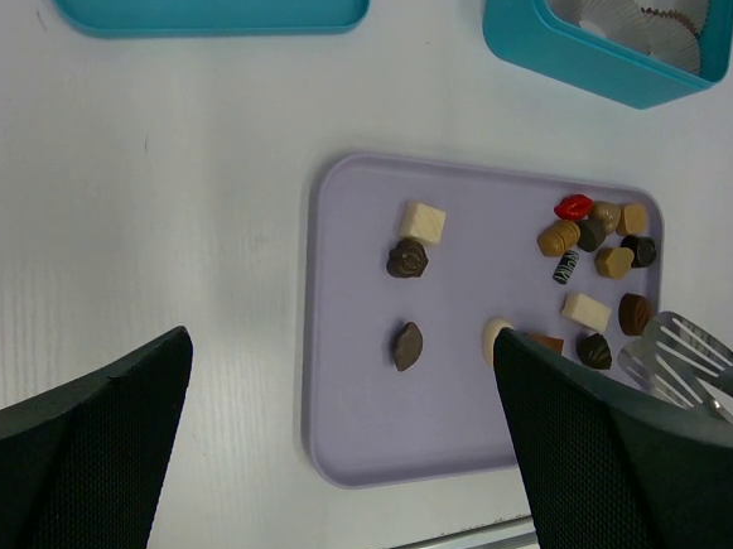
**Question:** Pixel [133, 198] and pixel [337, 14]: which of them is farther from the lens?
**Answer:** pixel [337, 14]

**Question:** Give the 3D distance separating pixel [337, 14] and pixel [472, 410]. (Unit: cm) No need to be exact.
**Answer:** 29

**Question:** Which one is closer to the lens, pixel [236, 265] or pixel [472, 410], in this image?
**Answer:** pixel [236, 265]

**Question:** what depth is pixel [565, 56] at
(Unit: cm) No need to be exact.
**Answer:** 35

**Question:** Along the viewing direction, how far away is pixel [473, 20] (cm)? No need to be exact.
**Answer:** 36

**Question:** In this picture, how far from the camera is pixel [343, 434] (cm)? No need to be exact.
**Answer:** 33

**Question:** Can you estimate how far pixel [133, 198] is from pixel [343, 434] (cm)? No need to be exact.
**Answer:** 20

